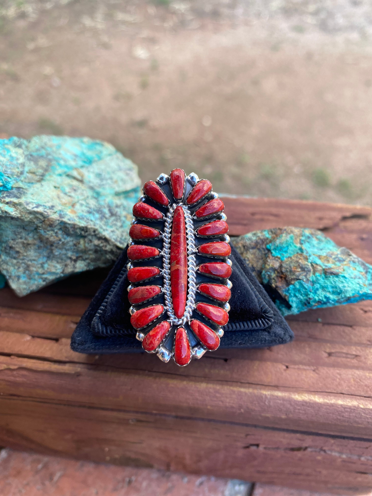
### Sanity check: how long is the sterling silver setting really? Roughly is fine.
Around 5 cm.

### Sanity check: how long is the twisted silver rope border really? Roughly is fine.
Around 3 cm.

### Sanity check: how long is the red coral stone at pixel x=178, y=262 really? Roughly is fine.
Around 3 cm.

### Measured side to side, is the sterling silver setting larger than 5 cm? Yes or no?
No.

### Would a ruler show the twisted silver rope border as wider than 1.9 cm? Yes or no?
No.

